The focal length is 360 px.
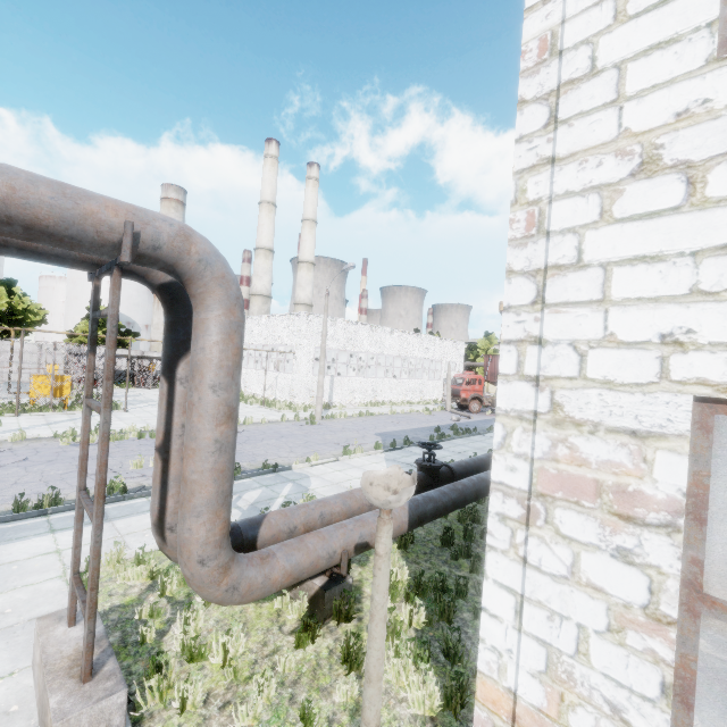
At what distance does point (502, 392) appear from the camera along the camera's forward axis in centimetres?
273

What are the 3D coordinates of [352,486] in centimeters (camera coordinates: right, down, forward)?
(-34, 392, 1156)

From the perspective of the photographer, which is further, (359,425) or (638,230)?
(359,425)

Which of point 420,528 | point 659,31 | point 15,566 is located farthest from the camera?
point 420,528

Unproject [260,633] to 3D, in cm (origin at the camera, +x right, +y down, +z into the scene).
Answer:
(-148, 388, 522)

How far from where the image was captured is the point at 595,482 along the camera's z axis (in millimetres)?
2287

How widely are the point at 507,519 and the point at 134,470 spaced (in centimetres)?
1263

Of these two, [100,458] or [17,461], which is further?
[17,461]

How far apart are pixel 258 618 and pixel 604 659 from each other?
496cm

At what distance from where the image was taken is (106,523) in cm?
814

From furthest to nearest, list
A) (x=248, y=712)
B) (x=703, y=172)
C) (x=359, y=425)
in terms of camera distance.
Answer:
(x=359, y=425), (x=248, y=712), (x=703, y=172)

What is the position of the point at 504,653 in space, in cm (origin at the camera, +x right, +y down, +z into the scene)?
(102, 209, 262)

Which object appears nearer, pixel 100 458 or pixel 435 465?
pixel 100 458

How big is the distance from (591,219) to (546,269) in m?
0.39

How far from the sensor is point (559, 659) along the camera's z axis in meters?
2.38

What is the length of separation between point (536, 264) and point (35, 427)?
21754mm

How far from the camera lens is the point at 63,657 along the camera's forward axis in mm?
3891

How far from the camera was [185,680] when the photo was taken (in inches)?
157

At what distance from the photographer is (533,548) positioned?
2.52 meters

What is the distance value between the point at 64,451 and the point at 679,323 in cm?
1732

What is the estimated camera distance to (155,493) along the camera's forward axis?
16.0 feet

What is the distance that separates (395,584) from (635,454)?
17.4 ft

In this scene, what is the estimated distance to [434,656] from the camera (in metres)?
5.04
